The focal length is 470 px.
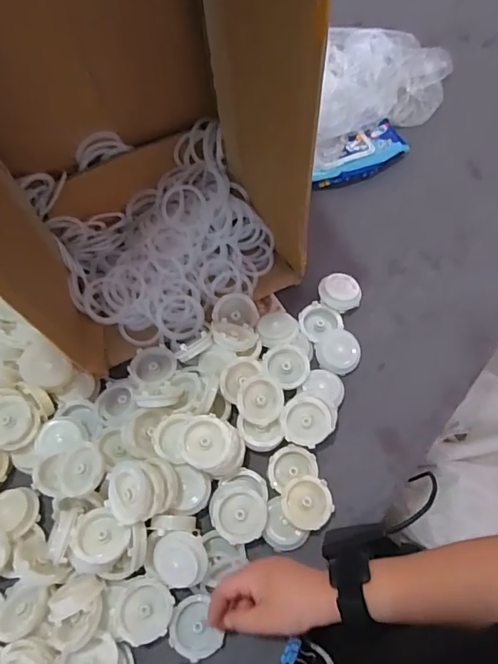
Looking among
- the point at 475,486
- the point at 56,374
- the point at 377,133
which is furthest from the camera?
the point at 475,486

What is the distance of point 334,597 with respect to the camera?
38.3 cm

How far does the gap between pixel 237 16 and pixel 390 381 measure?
1.425ft

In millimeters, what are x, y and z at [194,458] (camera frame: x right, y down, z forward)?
(-60, 141, 525)

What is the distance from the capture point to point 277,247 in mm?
663

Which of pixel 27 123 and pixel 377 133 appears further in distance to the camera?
pixel 377 133

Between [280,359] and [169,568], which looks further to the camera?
[280,359]

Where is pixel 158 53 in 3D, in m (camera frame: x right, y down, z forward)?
(-0.099, -0.309, 0.537)

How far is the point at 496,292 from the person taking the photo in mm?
653

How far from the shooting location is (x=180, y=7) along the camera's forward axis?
50.2 centimetres

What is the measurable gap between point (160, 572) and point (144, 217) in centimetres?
44.0

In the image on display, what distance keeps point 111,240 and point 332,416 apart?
14.65 inches

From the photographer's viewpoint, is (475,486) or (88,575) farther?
(475,486)

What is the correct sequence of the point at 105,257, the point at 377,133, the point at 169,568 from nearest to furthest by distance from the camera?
the point at 169,568, the point at 105,257, the point at 377,133

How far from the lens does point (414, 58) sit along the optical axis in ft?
2.53

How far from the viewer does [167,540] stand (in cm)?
49.9

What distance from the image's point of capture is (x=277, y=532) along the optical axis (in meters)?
0.54

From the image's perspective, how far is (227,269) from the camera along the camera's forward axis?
65.3 cm

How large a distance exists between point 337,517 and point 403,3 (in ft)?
3.18

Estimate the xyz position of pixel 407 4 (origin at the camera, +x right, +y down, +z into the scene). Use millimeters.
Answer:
(312, -645, 926)

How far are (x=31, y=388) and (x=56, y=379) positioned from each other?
0.03m

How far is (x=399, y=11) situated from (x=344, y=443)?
2.809 feet

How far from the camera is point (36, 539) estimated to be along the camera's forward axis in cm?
52.6
